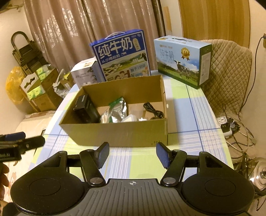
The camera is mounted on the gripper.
Is the spot at (97, 37) nearer the camera than the spot at (91, 120), or is it the reverse? Answer: the spot at (91, 120)
Camera-to-power strip at pixel (224, 124) range? Answer: 58.5 centimetres
How far apart, point to point, are the power strip at pixel (224, 124) and the quilted chair cover at pixel (228, 70)? Answer: 33.9 centimetres
What's the depth to the spot at (170, 91)? Answer: 55.1 centimetres
Estimate the distance between the camera and the quilted chair cover at pixel (228, 70). Answer: 56.3 centimetres
Please give distance of the spot at (50, 39) from the spot at (140, 51). Answer: 169.6 centimetres
Is the spot at (176, 138) more than 80 centimetres from where the picture was taken? Reply YES or NO. Answer: NO
Next, the distance between the spot at (97, 37) and the spot at (170, 91). Answer: 125.4 centimetres
